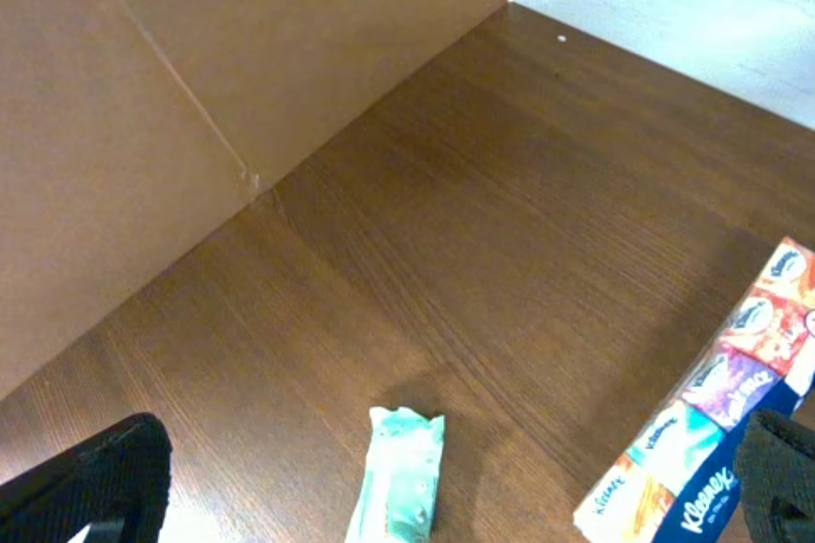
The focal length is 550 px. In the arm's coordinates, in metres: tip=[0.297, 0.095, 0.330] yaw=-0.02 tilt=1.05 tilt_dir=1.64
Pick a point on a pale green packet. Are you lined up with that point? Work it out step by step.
Pale green packet: pixel (397, 500)
Where the gripper would land if lowered straight down: below the image
Offset right in the image ≈ -0.099 m
Offset up in the image ≈ 0.041 m
Image right, in the arm's axes = (cos(yaw), sin(yaw)) = (cos(-0.02), sin(-0.02)) = (1.000, -0.020)
Image up, in the arm's axes = (-sin(yaw), cos(yaw)) = (0.020, 1.000)
Move = offset right · image right + offset up · image up = -0.099 · (1.000, -0.020) + 0.041 · (0.020, 1.000) = (-0.098, 0.043) m
New position = tip + move = (0.297, 0.095) + (-0.098, 0.043) = (0.199, 0.138) m
Distance to move = √((-0.098)² + 0.043²) = 0.107 m
Lined up (within 0.02 m)? 0.107 ≥ 0.02, so no
